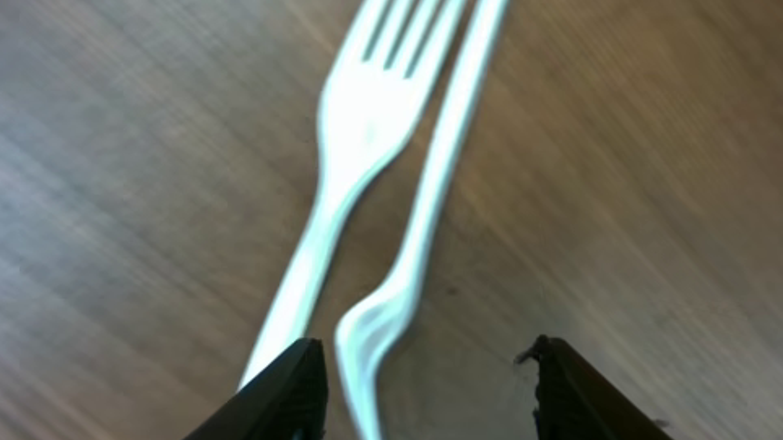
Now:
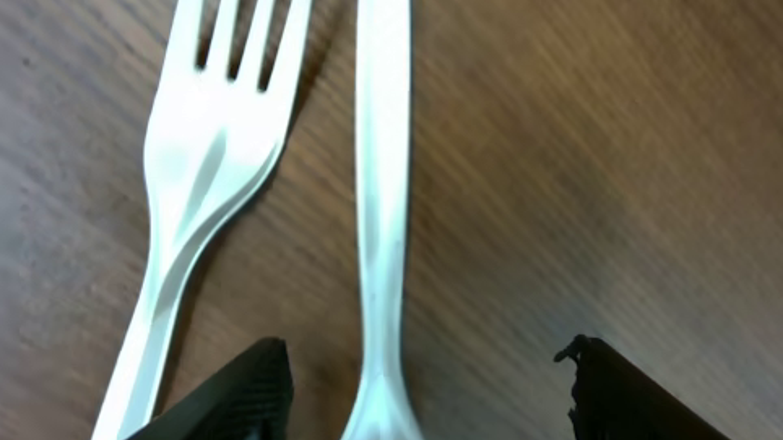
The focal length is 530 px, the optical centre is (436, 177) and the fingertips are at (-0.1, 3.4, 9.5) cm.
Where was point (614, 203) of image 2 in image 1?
[655, 174]
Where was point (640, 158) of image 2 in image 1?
[676, 139]
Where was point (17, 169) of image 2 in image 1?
[226, 129]
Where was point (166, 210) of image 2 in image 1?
[332, 165]
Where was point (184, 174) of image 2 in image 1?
[347, 139]
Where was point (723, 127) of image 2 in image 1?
[738, 118]
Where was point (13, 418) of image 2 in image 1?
[204, 318]
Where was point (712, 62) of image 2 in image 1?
[730, 69]
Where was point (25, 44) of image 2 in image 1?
[241, 39]
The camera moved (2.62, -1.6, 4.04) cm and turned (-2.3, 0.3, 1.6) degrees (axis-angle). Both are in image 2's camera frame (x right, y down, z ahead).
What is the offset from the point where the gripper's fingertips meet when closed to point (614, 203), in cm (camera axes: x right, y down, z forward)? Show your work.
Match in image 1: (655, 174)
Lens distortion: small
Corrected for the turn = (655, 174) rotated by (2.3, -0.3, -1.6) degrees = (652, 147)
Parallax in y = 147 - 203 = -56 px
Pixels from centre = 147 - 177 = -30 px
Depth = (focal length * move down - pixels from centre * move ahead) / parallax = (530 * (-1.6) - (-30) * 4.04) / (-56) = (-848 - (-121.2)) / (-56) = -726.8 / (-56) = 13.0 cm
Right of the camera = (x - centre x) * depth / focal length = (614 - 436) * 13.0 / 530 = 4.4 cm
Down from the camera = (y - centre y) * depth / focal length = (203 - 177) * 13.0 / 530 = 0.6 cm
From the fingertips = (right, down, depth) - fingertips = (4.4, 0.6, 13.0) - (-0.1, 3.4, 9.5) = (4.5, -2.8, 3.5) cm
Between the fingers? no
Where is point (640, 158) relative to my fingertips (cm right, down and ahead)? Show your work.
Match in image 1: (676, 139)
Lens distortion: small
Corrected for the turn = (676, 139) rotated by (2.3, -0.3, -1.6) degrees = (672, 111)
Parallax in y = 111 - 158 = -47 px
Pixels from centre = 111 - 177 = -66 px
Depth = (focal length * move down - pixels from centre * move ahead) / parallax = (530 * (-1.6) - (-66) * 4.04) / (-47) = (-848 - (-266.64)) / (-47) = -581.36 / (-47) = 12.4 cm
Right of the camera = (x - centre x) * depth / focal length = (640 - 436) * 12.4 / 530 = 4.8 cm
Down from the camera = (y - centre y) * depth / focal length = (158 - 177) * 12.4 / 530 = -0.4 cm
From the fingertips = (right, down, depth) - fingertips = (4.8, -0.4, 12.4) - (-0.1, 3.4, 9.5) = (4.9, -3.8, 2.9) cm
Between the fingers? no
